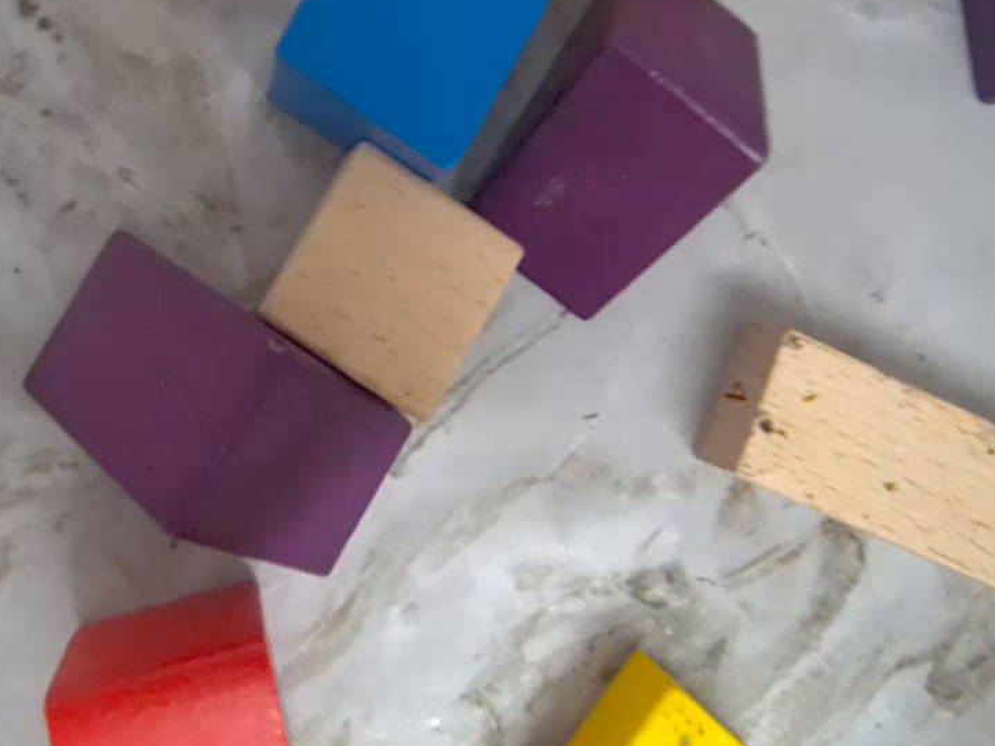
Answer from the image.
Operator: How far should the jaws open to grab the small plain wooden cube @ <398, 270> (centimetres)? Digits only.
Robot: 2.9
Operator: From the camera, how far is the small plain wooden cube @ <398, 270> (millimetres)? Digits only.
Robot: 133
